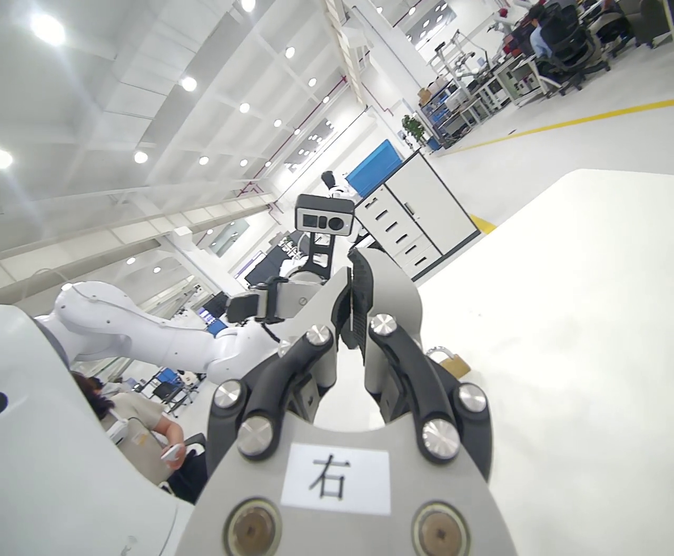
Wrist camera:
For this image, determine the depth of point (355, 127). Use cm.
It's roughly 579.8 cm from the lens.
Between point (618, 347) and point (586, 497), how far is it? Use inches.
roughly 5.7 in
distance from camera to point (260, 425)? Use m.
It's about 0.062 m away.
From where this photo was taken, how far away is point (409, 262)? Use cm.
Maybe 216.9 cm.
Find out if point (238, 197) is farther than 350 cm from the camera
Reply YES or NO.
YES
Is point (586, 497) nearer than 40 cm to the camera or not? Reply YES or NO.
YES
